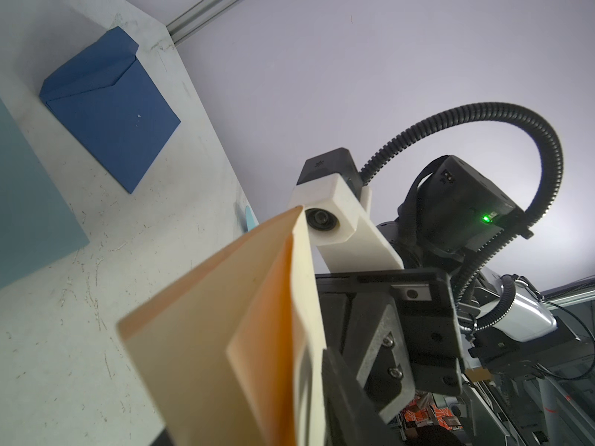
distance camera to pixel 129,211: 271 mm
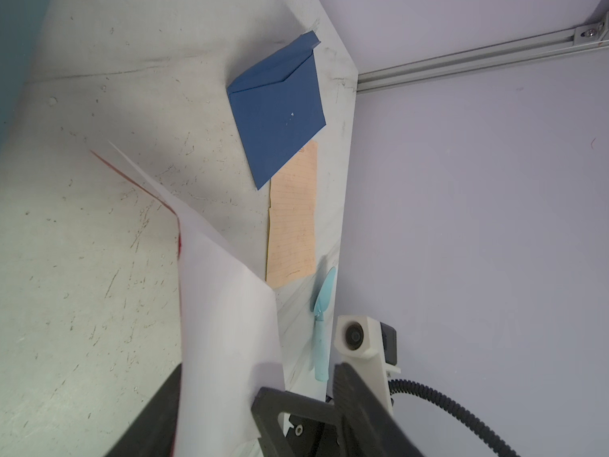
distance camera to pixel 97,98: 163 mm
